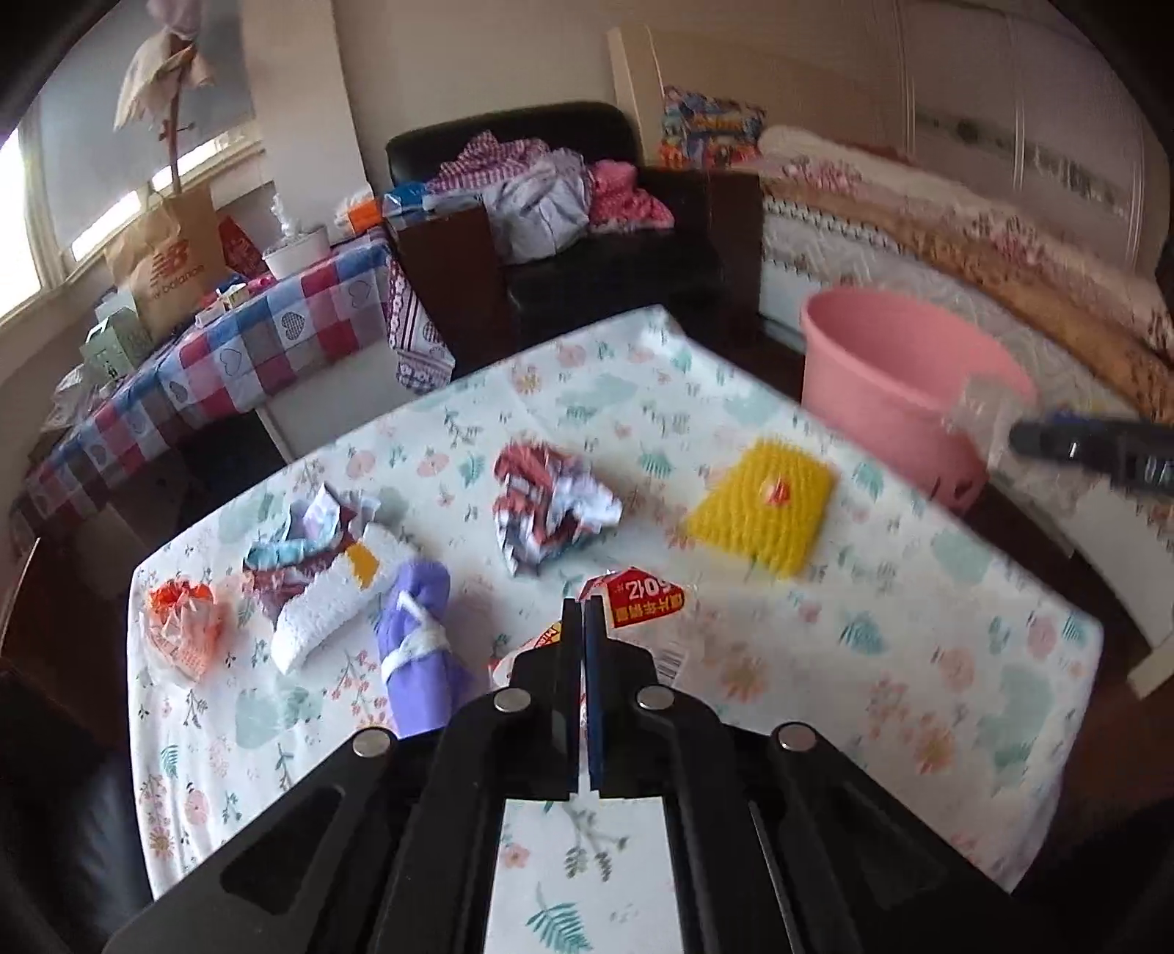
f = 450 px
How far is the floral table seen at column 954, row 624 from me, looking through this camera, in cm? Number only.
15.8
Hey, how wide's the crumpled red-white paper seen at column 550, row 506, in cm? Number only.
5.2
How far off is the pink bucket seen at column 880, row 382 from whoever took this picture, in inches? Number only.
9.3
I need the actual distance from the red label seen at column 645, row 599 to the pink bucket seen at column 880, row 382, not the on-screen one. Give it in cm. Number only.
22.3
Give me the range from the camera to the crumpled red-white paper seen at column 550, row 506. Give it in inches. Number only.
8.5
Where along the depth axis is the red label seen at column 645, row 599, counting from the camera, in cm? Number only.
13.3
